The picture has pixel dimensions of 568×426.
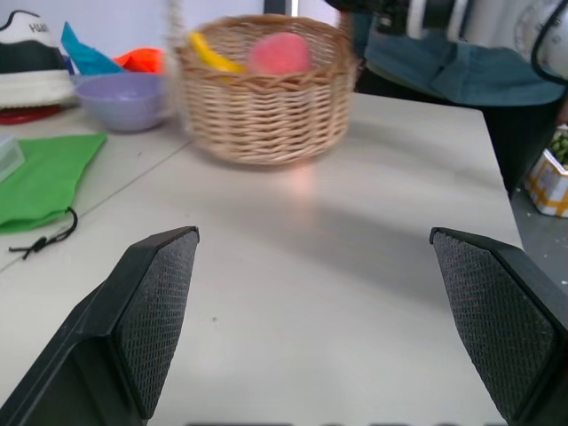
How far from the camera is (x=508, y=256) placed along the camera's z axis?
0.07 m

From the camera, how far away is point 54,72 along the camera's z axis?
0.49m

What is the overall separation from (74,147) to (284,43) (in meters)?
0.28

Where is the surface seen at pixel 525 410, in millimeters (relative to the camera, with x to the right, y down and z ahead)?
(45, 37, 64)

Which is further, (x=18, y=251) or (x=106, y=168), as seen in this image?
(x=106, y=168)

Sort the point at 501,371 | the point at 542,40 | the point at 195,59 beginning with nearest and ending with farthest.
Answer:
the point at 501,371
the point at 542,40
the point at 195,59

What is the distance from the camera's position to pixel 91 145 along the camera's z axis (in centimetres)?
43.1

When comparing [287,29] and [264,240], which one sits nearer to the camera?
[264,240]

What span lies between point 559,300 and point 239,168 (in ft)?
1.18

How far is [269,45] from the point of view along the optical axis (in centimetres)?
38.3

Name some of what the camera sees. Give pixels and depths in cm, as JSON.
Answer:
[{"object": "round tan wicker basket", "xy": [265, 97], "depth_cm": 33.9}]

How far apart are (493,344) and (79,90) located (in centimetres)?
56.7

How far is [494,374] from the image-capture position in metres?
0.07

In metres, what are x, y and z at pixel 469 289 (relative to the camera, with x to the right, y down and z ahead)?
(0.045, 0.018, 0.085)

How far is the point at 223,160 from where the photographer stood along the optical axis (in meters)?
0.42

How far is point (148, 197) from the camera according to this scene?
348mm

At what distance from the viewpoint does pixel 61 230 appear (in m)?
0.30

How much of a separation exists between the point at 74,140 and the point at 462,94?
0.66 metres
